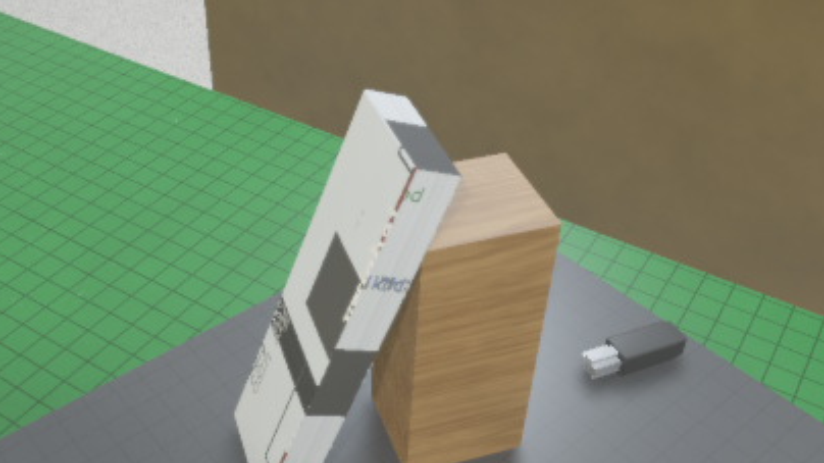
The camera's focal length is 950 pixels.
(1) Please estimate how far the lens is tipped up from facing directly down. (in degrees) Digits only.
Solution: 51
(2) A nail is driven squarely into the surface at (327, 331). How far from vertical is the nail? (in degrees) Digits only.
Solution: 70
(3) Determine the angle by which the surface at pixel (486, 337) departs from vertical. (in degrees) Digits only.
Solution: 0
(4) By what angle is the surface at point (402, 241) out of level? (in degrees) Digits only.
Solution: 90
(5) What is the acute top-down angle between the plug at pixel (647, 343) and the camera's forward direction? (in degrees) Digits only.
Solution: 62
